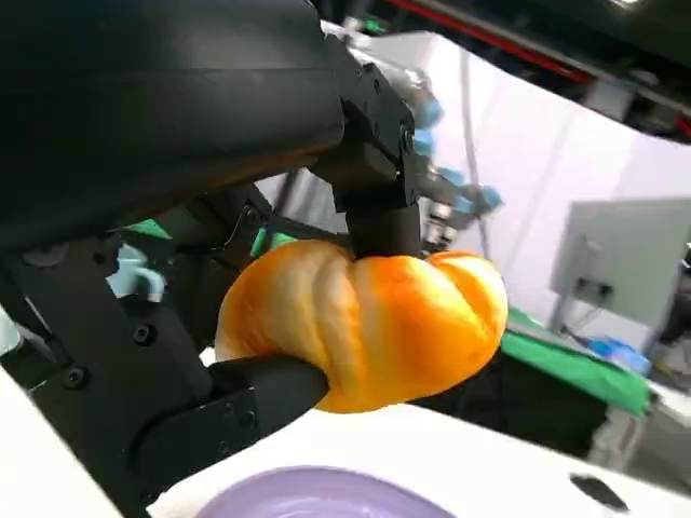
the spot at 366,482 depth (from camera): 0.27 metres
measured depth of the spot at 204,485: 0.27 metres
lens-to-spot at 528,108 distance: 1.78 metres
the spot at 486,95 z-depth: 1.77 metres
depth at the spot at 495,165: 1.79 metres
